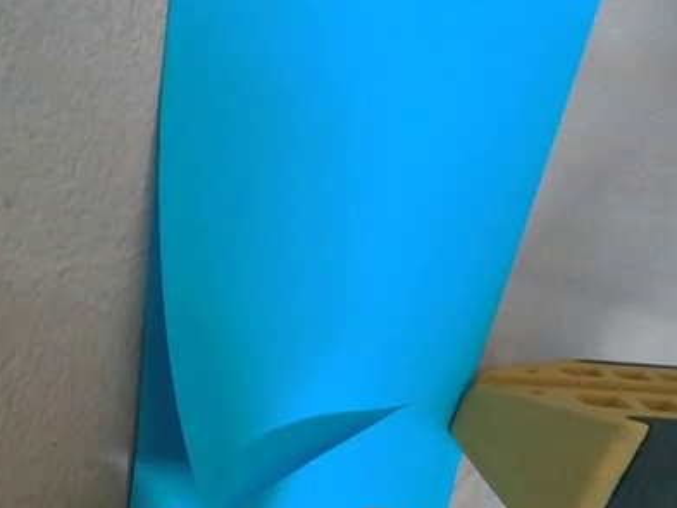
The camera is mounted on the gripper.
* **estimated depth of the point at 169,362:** 0.089 metres
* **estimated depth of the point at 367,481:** 0.141 metres
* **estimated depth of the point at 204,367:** 0.095 metres
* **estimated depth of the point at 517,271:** 0.173 metres
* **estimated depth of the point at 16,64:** 0.064 metres
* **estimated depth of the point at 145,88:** 0.077 metres
